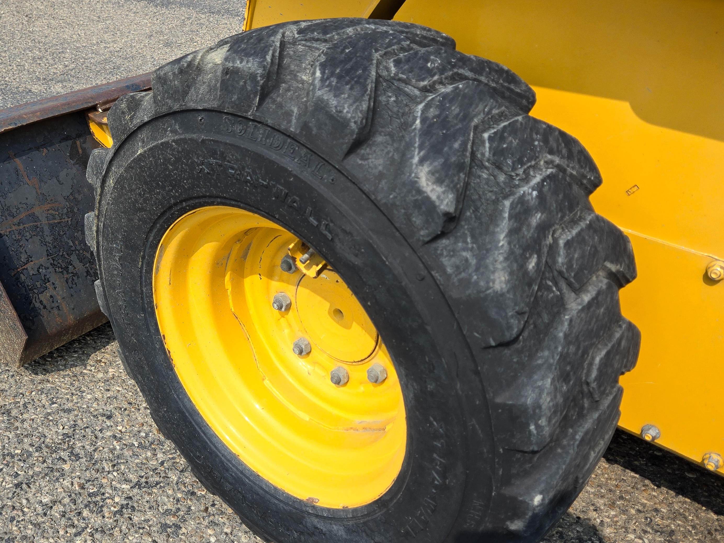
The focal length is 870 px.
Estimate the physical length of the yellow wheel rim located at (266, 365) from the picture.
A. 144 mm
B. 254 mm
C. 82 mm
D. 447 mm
D
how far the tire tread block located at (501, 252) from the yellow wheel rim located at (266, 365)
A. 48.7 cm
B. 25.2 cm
A
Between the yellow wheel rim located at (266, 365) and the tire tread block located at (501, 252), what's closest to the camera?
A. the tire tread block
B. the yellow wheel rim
A
